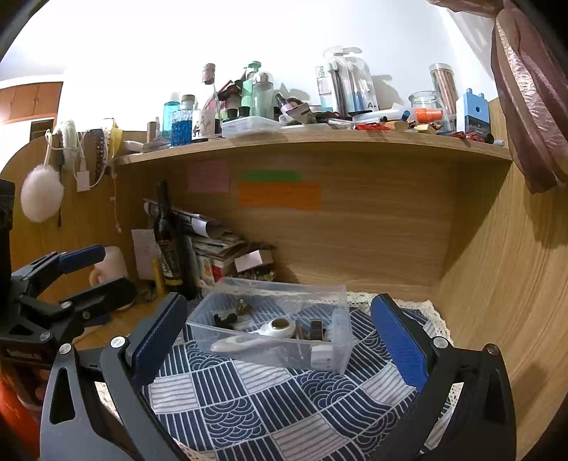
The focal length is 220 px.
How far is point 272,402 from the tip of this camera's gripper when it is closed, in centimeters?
22.6

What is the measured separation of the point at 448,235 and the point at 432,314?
0.178 metres

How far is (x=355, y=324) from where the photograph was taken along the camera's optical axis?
1.300 feet

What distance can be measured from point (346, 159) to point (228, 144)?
0.261m

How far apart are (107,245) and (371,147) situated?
0.595 meters

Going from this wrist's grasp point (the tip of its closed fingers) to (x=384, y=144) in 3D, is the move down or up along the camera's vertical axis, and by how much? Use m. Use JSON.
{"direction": "up", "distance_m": 0.150}

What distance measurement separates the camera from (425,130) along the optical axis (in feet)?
0.643

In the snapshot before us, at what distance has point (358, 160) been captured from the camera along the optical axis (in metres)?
0.423

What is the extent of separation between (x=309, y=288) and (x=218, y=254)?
0.219m

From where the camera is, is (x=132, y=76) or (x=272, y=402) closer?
(x=272, y=402)

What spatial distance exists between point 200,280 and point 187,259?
64 mm

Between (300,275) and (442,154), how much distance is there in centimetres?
42.6

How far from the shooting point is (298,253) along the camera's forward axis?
1.766ft

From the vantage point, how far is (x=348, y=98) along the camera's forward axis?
0.358 m

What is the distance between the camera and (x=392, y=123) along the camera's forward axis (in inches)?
8.19

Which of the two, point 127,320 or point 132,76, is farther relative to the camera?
point 132,76

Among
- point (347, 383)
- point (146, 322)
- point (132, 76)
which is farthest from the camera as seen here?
point (132, 76)

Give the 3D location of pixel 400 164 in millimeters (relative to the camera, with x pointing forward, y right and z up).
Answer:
(389, 254, 149)

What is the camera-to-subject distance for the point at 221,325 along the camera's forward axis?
390mm

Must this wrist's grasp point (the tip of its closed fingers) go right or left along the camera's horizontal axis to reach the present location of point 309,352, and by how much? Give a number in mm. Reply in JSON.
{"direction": "right", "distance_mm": 42}

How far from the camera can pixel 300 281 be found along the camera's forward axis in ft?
1.832

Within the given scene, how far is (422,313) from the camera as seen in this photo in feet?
1.242

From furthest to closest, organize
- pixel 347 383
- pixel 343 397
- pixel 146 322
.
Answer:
pixel 347 383 > pixel 343 397 > pixel 146 322

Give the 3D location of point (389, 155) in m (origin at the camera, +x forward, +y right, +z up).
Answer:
(0.393, 0.230, 0.167)

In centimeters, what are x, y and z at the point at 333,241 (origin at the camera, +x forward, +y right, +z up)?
(49.8, 12.6, -1.4)

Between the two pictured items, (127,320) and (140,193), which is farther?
(140,193)

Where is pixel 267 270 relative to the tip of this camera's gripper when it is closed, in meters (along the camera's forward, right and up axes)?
(0.406, -0.029, -0.049)
